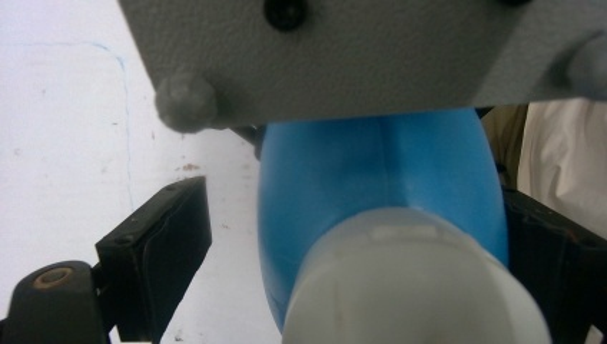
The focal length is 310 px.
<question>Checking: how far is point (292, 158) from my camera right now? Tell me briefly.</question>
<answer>Somewhere near 7.4 centimetres.</answer>
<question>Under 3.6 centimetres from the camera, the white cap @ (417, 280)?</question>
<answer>No.</answer>
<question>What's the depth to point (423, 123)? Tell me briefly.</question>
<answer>7.1 centimetres or so.</answer>
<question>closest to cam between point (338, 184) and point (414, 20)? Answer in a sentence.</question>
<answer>It looks like point (414, 20) is nearer.</answer>
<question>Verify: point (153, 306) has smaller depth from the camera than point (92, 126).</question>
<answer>Yes.</answer>
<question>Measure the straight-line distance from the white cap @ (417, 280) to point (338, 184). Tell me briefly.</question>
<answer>About 2.6 centimetres apart.</answer>
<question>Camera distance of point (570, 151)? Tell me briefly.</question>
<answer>Close to 32.3 centimetres.</answer>
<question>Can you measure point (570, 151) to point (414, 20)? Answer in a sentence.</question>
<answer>I get 38.8 centimetres.</answer>
